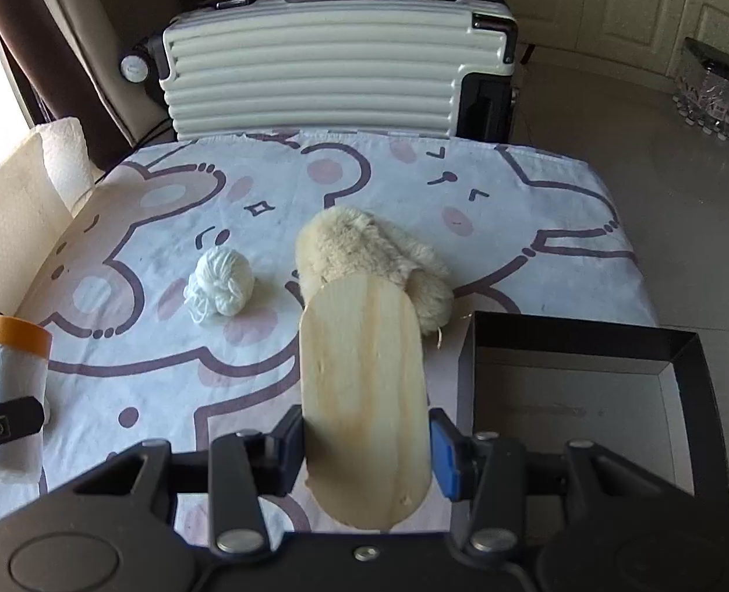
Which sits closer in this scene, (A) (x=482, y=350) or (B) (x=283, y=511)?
(B) (x=283, y=511)

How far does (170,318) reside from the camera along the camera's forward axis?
0.40 metres

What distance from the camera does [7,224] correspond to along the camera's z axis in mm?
405

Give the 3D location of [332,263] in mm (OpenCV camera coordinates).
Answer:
(-25, -26, 342)

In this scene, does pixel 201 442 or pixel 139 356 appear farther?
pixel 139 356

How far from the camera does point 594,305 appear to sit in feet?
1.25

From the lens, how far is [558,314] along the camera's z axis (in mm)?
378

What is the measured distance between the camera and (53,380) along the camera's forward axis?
1.183 feet

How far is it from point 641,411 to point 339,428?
31.1cm

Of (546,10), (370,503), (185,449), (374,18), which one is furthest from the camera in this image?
(546,10)

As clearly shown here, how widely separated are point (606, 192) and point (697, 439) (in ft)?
1.16

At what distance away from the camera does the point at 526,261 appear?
420 millimetres

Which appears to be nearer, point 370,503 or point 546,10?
point 370,503

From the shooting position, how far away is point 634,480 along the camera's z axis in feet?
0.22

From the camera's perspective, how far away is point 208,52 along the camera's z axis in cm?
49.0

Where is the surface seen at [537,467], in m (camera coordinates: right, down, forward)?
(0.039, 0.038, 0.087)

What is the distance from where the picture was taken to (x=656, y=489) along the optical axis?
0.202 ft

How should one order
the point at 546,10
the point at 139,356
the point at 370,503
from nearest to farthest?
the point at 370,503, the point at 139,356, the point at 546,10

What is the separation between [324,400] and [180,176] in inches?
20.52

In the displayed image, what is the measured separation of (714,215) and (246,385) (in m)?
1.01

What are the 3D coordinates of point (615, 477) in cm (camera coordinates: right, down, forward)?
(5.2, 3.7, 7.3)

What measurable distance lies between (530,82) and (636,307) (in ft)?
3.22

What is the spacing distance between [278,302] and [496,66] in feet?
1.27
